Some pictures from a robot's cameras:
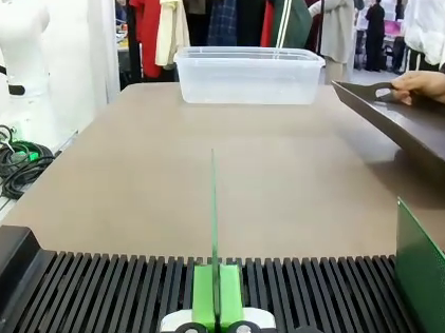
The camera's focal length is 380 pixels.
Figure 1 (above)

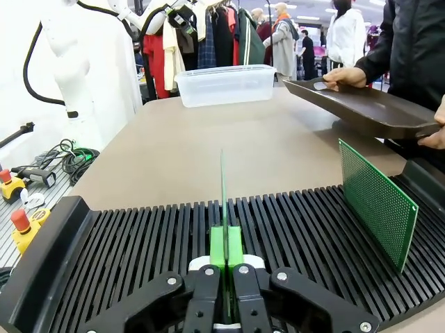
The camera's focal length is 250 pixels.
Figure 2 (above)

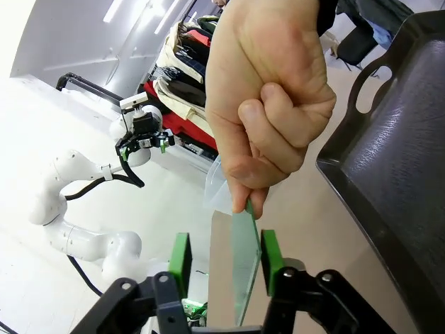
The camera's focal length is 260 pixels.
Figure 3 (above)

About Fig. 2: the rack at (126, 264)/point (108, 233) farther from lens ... point (108, 233)
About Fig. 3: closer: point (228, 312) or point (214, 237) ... point (228, 312)
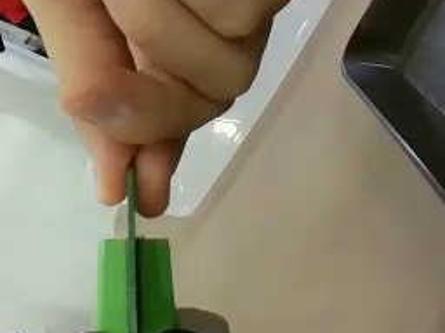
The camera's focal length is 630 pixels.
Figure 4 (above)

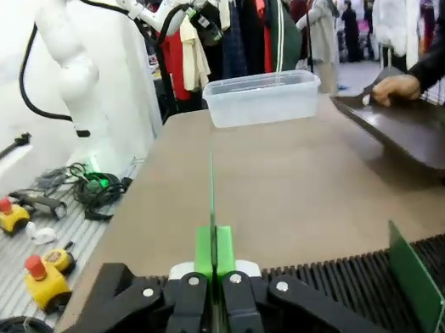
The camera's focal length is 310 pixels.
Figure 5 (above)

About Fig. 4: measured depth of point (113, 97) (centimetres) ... 15.2
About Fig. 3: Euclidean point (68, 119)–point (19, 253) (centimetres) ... 184.9
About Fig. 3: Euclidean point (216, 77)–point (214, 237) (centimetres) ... 63.1
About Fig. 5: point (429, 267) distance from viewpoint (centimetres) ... 28.5
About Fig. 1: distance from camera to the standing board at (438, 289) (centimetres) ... 20.2
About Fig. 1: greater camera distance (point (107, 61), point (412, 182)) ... point (107, 61)
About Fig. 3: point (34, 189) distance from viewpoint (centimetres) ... 67.9
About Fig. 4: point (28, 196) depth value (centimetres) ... 183.2
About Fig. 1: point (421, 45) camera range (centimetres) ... 205.9
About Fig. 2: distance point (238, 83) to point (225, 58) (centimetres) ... 121.6
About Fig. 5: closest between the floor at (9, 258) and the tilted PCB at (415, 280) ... tilted PCB
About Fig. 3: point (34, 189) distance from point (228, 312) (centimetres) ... 70.2
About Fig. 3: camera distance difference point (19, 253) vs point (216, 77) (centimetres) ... 197.0
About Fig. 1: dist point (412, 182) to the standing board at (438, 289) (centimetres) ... 30.1
